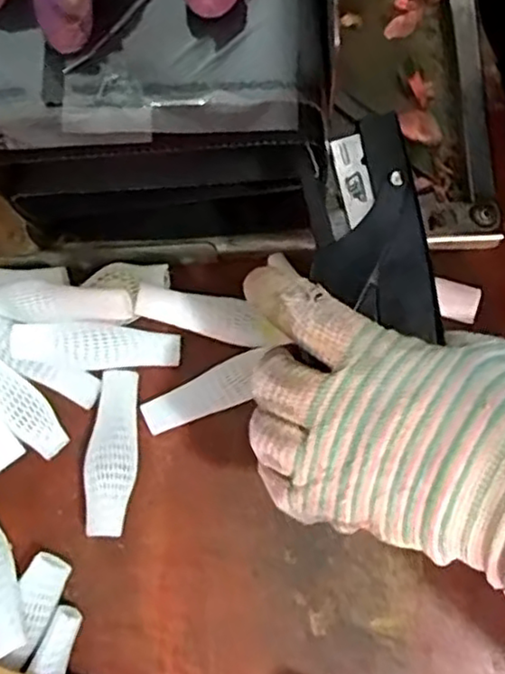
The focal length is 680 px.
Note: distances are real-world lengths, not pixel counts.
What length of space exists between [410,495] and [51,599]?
21.2 cm

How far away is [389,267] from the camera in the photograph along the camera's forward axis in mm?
282

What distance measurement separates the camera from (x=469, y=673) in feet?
1.159

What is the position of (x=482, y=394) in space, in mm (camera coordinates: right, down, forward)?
(84, 21, 246)

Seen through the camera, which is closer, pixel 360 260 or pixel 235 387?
pixel 360 260

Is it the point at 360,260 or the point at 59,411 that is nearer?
the point at 360,260

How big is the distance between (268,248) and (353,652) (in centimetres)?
22.2

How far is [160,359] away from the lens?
1.270 feet

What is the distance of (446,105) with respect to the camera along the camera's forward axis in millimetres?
417

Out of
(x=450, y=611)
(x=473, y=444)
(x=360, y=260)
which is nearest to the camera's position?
(x=473, y=444)

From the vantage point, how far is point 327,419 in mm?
256

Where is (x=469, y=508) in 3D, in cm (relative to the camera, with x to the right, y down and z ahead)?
(7.7, 6.0, 24.0)

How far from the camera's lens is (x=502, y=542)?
0.763ft

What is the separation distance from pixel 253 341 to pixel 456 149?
172 millimetres

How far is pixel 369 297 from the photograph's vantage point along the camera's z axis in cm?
28.1

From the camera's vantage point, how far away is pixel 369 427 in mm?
248

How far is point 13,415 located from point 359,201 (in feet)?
0.736

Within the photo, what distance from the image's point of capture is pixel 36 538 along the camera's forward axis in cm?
38.0

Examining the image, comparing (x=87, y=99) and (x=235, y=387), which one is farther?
(x=235, y=387)

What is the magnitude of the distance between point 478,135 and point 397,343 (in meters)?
0.204

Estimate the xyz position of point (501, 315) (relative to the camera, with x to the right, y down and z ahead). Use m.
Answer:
(0.143, -0.012, 0.387)

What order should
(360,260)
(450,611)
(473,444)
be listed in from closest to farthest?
(473,444) → (360,260) → (450,611)
